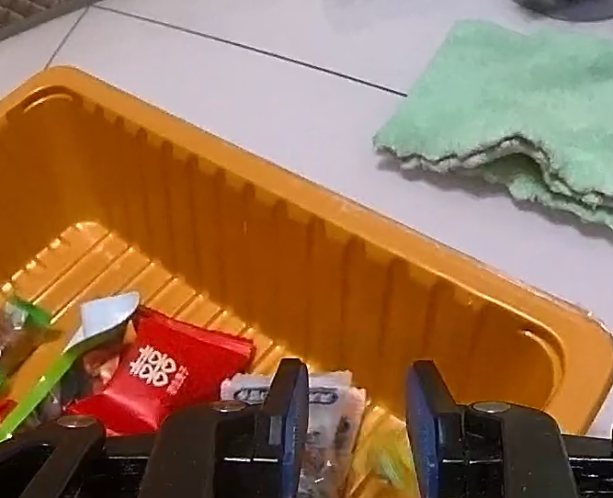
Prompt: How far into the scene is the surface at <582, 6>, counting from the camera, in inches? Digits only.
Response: 15.5

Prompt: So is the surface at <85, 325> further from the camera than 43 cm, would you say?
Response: No

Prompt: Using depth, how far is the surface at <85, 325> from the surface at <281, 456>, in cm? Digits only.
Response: 16.8

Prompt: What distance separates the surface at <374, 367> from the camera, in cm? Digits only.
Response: 23.3

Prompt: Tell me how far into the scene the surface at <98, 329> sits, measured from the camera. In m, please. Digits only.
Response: 0.239

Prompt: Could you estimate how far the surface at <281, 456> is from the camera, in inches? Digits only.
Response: 3.7

